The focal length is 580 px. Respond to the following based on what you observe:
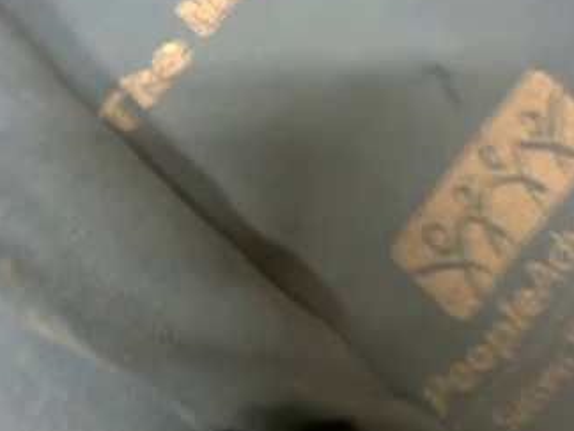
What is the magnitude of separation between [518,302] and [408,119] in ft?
0.12

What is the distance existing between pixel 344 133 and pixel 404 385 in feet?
0.15

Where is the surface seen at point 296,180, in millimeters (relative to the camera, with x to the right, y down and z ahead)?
(2, -6, 101)

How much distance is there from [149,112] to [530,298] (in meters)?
0.07

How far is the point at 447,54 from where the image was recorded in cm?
10.0

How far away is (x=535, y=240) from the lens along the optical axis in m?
0.10

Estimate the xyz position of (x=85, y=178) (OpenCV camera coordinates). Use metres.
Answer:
(-0.033, -0.006, 0.096)

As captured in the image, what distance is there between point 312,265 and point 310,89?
30 millimetres

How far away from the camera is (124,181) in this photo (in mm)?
97

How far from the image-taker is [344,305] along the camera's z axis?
0.10 meters

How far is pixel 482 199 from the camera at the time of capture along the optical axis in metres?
0.10

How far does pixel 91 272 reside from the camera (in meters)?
0.09

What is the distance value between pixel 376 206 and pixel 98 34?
57 millimetres

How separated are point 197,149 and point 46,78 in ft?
0.09

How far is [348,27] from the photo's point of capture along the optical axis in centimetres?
10.0

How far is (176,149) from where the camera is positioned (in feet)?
0.33

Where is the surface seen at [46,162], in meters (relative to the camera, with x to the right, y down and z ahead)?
(-0.039, -0.009, 0.095)

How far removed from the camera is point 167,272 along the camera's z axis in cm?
9.4
